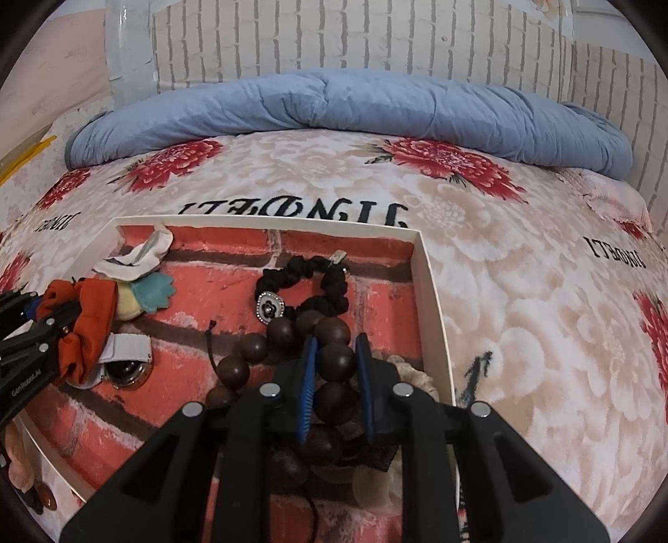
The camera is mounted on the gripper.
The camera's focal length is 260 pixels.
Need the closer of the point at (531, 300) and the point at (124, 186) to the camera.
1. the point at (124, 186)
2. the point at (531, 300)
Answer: 2.
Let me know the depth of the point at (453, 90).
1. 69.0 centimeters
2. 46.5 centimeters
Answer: 2.
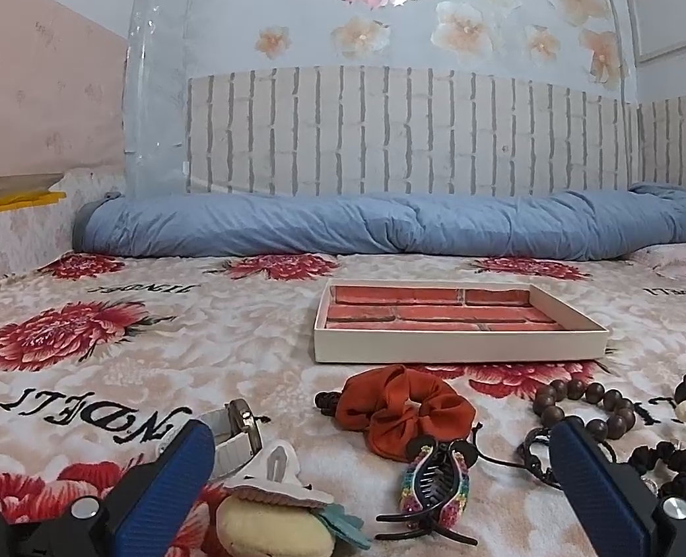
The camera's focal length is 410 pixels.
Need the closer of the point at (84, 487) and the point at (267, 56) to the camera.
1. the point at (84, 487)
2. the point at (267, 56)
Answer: 1.
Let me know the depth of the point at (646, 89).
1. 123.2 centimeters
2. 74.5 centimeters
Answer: 1.
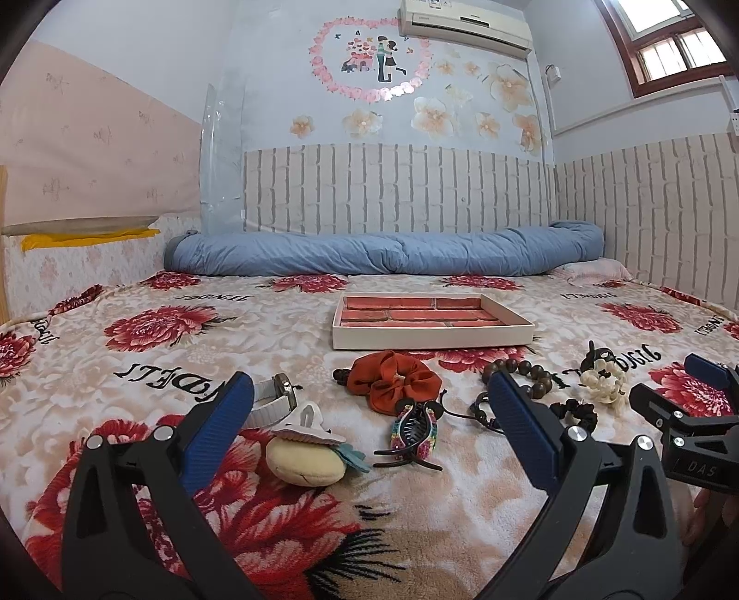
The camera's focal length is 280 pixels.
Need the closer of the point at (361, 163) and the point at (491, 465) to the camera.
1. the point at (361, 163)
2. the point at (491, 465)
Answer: 2.
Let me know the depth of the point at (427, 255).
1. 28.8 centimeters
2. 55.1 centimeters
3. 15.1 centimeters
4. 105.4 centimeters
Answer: 4.
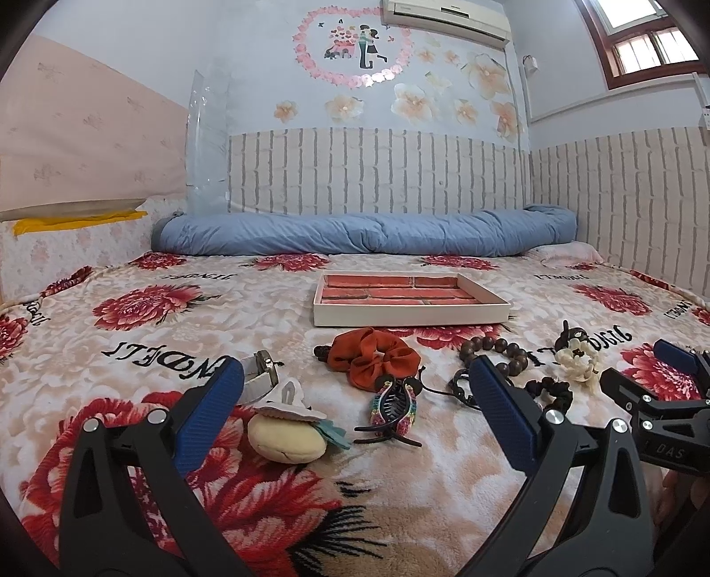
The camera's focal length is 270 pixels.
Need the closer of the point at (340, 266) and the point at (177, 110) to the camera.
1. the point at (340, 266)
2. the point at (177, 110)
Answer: 1.
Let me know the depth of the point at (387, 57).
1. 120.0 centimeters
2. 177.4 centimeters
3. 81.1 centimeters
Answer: 1.
